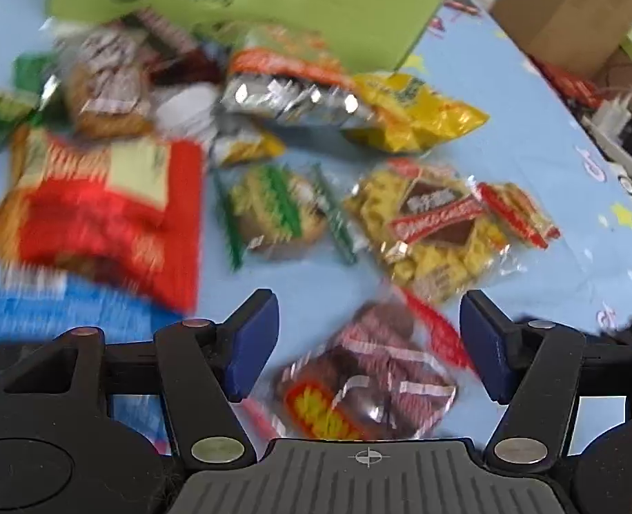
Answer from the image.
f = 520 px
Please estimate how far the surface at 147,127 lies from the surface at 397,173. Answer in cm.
14.8
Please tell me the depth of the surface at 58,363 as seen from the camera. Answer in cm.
9.1
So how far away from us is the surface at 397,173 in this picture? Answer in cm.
30.1
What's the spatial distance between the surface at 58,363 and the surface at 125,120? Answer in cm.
15.9
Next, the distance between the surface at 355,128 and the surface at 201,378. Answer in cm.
26.2
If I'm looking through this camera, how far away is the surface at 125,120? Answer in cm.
22.2
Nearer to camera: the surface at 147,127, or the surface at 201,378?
surface at 201,378
